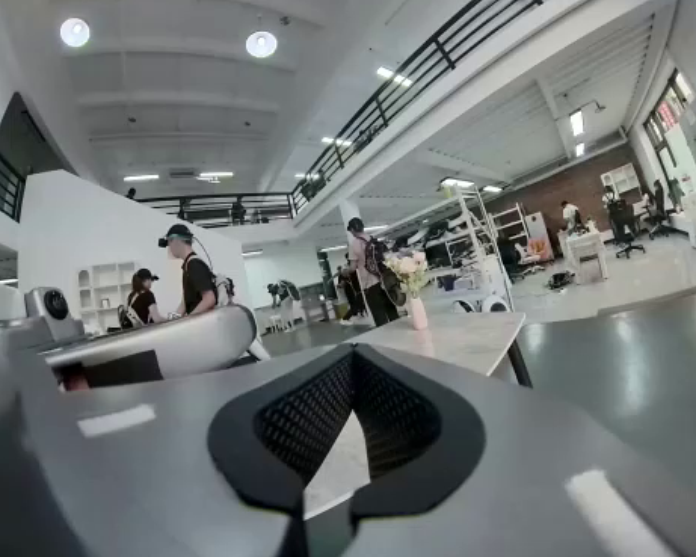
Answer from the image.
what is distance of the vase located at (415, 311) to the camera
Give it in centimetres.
88.7 centimetres.
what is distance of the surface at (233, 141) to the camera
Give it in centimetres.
593.8 centimetres.
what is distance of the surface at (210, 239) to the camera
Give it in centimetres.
350.0 centimetres.
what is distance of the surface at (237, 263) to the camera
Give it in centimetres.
377.8 centimetres.
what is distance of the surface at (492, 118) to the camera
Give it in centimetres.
238.2 centimetres.
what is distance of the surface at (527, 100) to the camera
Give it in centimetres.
196.8 centimetres.
